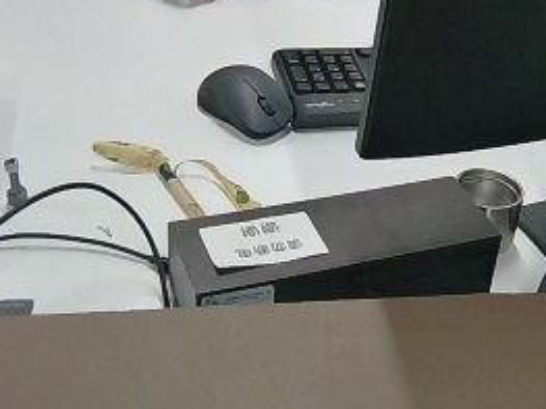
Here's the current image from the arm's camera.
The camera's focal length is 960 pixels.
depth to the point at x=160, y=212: 80.2cm
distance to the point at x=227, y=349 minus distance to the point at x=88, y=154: -33.3cm
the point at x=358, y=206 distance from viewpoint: 70.6cm
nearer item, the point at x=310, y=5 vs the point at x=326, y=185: the point at x=326, y=185
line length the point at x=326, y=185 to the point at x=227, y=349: 33.4cm
